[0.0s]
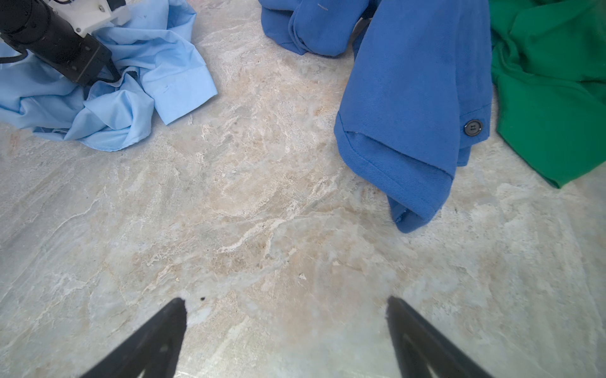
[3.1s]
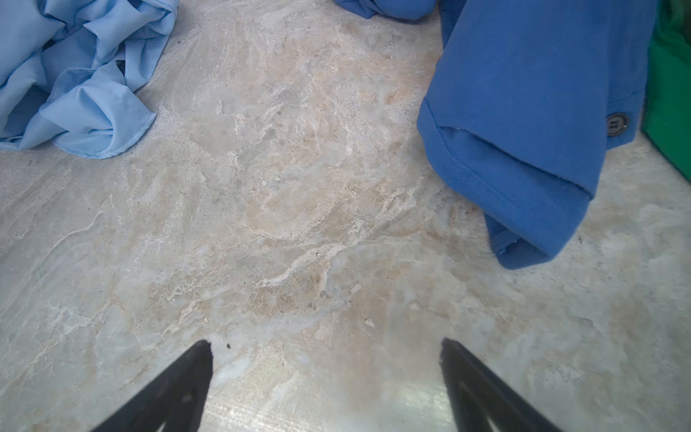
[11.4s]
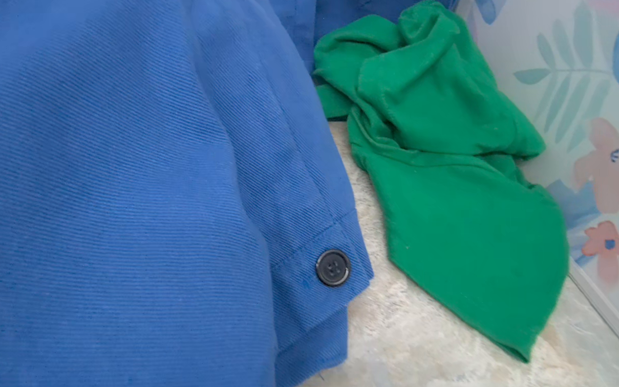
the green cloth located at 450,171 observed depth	10.9 in.
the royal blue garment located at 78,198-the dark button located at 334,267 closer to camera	The royal blue garment.
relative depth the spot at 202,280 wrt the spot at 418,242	-4.0 in.
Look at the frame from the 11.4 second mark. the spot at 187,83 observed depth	6.1 in.
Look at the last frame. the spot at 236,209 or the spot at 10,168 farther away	The spot at 236,209.
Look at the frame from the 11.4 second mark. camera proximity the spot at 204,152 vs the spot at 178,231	The spot at 178,231.
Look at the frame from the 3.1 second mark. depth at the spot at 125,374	8.8 in.
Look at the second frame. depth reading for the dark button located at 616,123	8.8 in.
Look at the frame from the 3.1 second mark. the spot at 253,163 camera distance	11.0 in.
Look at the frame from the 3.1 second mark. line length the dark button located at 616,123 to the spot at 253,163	14.2 in.
